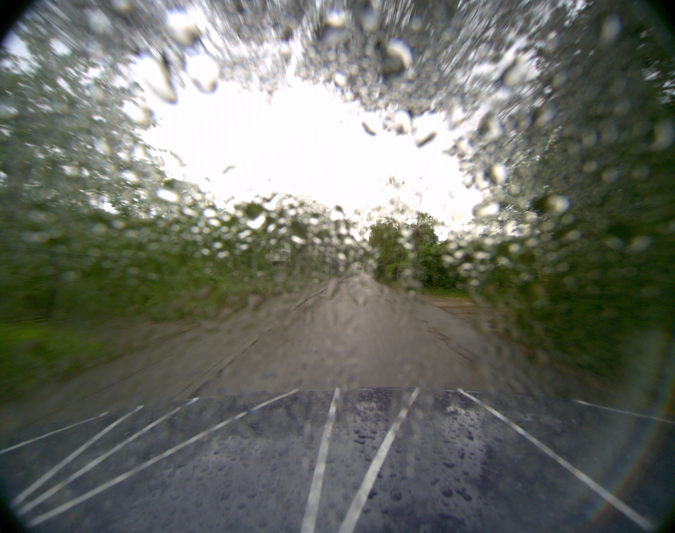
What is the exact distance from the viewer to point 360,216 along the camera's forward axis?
76.5ft

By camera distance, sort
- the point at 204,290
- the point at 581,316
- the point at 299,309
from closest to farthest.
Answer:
the point at 581,316 < the point at 204,290 < the point at 299,309

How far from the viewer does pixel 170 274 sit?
7.59 meters

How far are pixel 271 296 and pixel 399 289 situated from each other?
29.3 feet

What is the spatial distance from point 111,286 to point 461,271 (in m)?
15.0

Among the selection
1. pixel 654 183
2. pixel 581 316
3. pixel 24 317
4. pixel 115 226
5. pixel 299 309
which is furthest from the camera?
pixel 115 226

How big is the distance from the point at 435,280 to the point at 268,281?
9.32 meters

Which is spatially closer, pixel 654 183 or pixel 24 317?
pixel 654 183

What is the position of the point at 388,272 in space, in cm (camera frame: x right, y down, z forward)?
(428, 25, 2054)

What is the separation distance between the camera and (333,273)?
3704 centimetres

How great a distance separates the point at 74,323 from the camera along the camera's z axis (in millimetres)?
5215

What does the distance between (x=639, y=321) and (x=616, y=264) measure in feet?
1.99

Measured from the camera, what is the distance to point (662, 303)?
2411 millimetres

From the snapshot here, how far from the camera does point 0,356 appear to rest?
270 centimetres

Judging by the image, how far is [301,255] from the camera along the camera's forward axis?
70.0 ft

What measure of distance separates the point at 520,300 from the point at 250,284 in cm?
925

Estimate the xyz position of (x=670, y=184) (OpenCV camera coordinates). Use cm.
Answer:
(376, -95, 268)

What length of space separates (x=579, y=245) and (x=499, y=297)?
9502 millimetres

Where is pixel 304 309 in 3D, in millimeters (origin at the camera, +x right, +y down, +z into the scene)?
(-1341, 1576, 9249)

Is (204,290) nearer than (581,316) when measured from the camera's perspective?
No

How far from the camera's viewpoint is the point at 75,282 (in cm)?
628

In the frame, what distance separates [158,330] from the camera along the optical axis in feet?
18.7

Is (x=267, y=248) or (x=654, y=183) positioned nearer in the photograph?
(x=654, y=183)
